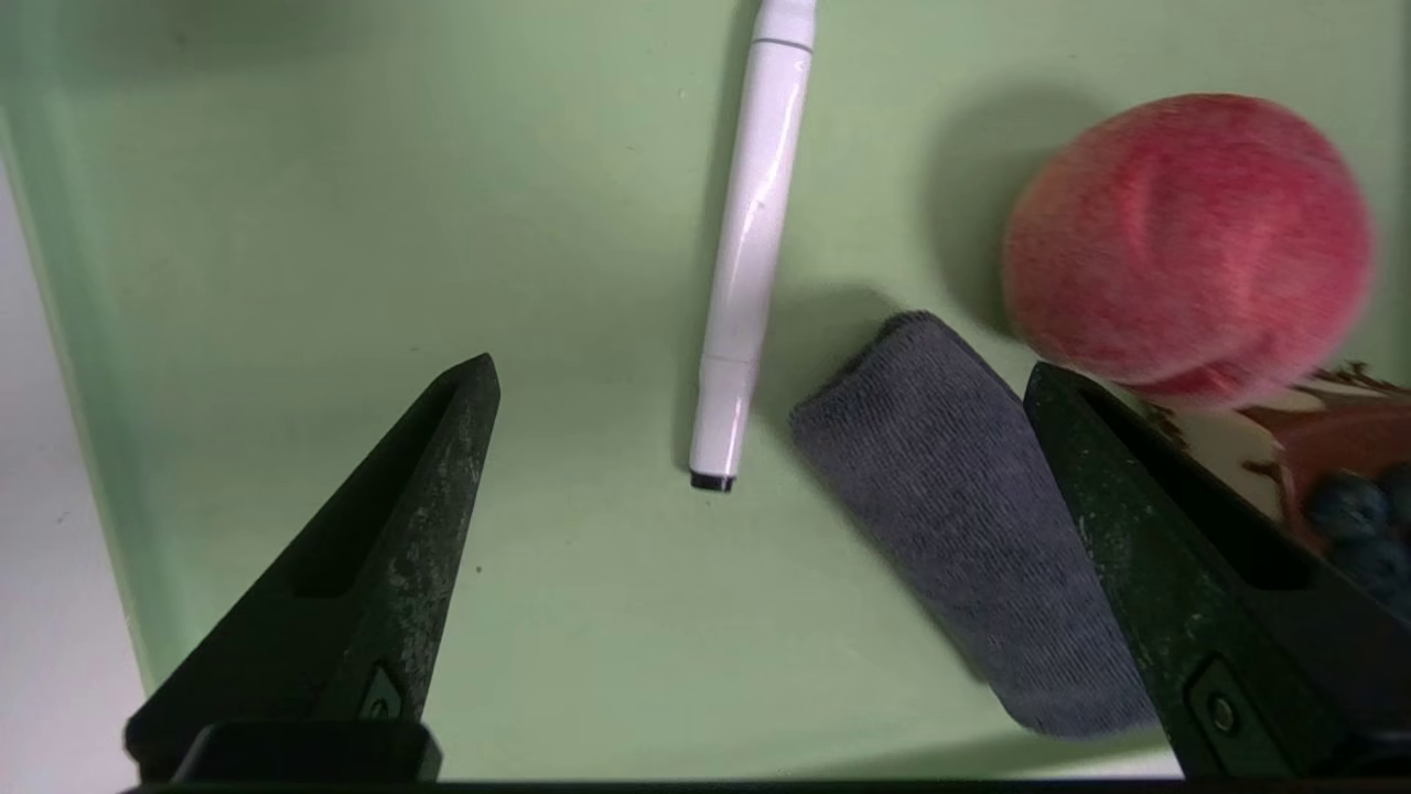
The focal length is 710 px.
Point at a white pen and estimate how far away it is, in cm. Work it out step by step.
Pixel: (781, 47)
Endpoints: (720, 238), (779, 248)
Span in the image = √((779 - 720)² + (248 - 238)²) = 60 px
True span ≈ 1.6 cm
Depth = focal length · true span / span in the image = 710 · 1.6 / 60 = 18.9 cm
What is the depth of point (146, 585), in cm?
19.8
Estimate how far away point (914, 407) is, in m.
0.164
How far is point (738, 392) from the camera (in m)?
0.189
